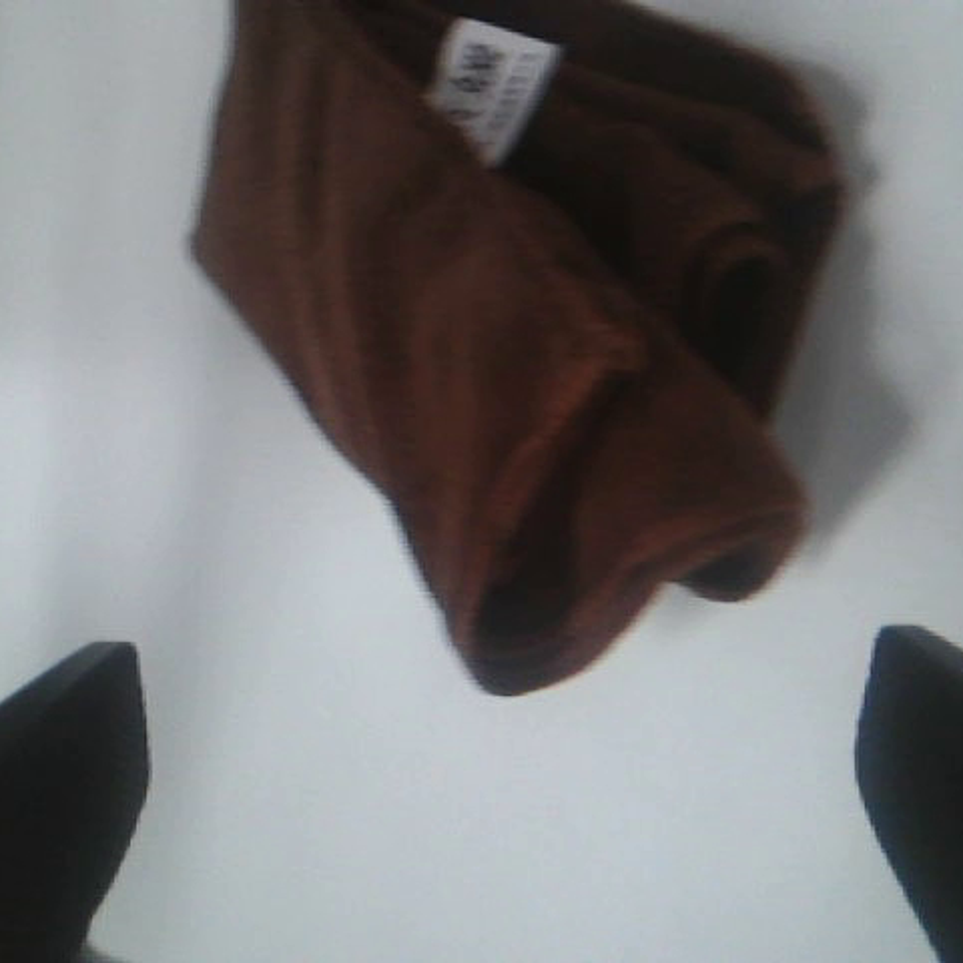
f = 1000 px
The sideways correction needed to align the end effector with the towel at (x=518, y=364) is 0.5 cm to the right.
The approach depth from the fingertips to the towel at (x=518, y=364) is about 6.5 cm.
